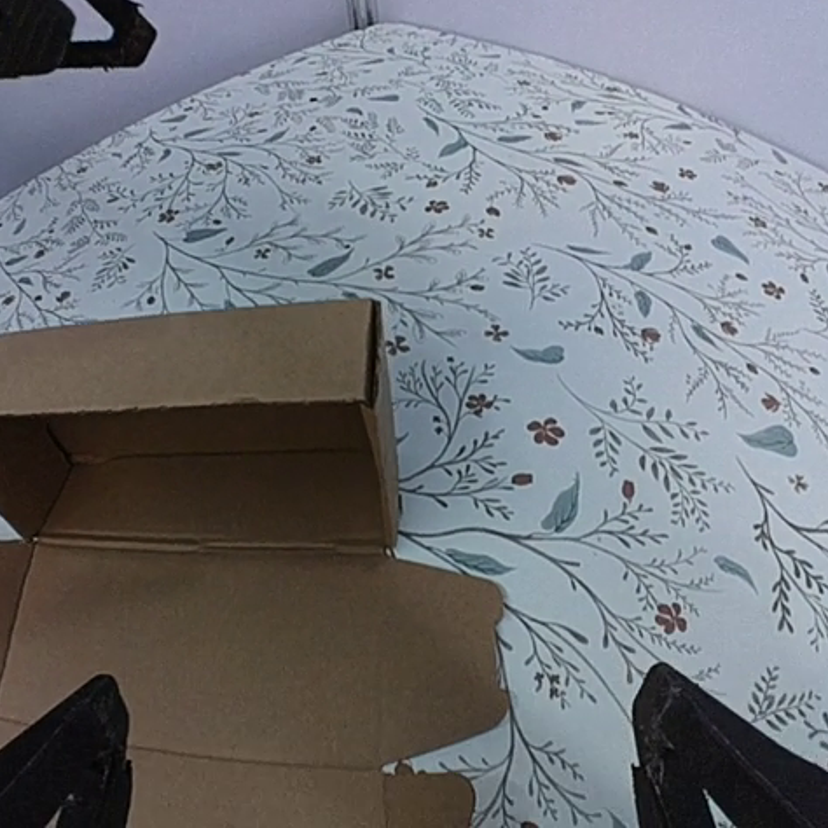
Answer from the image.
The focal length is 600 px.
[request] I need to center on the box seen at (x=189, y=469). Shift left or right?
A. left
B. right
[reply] A. left
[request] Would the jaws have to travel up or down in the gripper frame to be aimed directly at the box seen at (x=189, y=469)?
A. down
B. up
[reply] A. down
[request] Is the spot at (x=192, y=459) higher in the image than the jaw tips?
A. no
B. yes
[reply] B. yes
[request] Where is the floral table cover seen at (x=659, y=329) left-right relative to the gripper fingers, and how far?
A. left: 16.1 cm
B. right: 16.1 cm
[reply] B. right: 16.1 cm
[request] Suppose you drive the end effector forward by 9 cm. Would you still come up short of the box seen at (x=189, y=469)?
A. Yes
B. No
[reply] A. Yes
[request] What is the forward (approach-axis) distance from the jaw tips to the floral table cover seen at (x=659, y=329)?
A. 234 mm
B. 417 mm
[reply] A. 234 mm
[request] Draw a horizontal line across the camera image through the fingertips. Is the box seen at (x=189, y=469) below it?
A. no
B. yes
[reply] A. no
